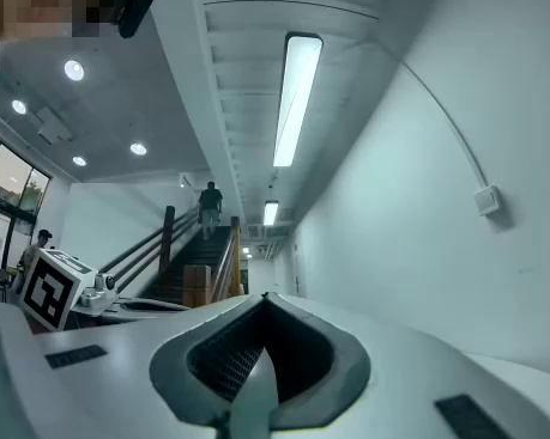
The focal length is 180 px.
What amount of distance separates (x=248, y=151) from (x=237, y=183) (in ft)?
2.34

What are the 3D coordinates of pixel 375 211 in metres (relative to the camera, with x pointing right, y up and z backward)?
(0.724, 0.052, -1.212)

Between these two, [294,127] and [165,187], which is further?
[165,187]

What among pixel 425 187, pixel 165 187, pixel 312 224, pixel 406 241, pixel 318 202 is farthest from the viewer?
pixel 165 187

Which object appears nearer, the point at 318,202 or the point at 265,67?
the point at 265,67

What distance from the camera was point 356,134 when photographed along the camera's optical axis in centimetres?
133.8

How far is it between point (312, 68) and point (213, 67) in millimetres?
747

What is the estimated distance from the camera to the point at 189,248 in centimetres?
370.7

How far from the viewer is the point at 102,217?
5.504 feet

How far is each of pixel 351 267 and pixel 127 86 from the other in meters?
2.88

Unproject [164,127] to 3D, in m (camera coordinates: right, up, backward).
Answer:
(-1.392, 1.158, -1.868)

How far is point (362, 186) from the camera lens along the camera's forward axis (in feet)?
4.45

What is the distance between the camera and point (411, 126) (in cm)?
77.7

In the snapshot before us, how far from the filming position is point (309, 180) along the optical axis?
269.4 centimetres

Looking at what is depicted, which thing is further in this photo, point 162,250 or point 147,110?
point 162,250

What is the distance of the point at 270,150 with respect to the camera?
2009 millimetres

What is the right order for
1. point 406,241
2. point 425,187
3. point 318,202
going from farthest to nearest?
point 318,202 → point 406,241 → point 425,187

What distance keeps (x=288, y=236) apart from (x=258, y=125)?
3.16 m

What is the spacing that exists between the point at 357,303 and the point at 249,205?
8.373 ft

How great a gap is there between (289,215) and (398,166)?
10.042 ft

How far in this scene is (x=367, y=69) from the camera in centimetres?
99.7

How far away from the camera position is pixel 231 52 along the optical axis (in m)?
0.93

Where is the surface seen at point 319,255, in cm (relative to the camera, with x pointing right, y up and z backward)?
(61.6, -50.2, -247.0)
